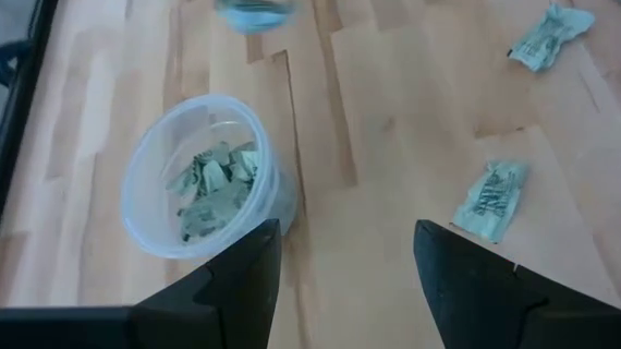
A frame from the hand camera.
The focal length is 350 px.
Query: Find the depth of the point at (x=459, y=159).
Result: approx. 24.5 cm
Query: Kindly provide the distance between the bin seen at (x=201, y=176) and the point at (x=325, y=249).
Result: approx. 10.2 cm
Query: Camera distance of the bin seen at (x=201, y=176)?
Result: approx. 24.8 cm
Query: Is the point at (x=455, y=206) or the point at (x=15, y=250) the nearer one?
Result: the point at (x=455, y=206)
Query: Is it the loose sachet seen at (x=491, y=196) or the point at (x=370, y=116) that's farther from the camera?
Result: the point at (x=370, y=116)
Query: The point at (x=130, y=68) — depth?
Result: approx. 41.6 cm
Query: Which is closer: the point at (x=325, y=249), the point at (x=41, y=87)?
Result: the point at (x=325, y=249)
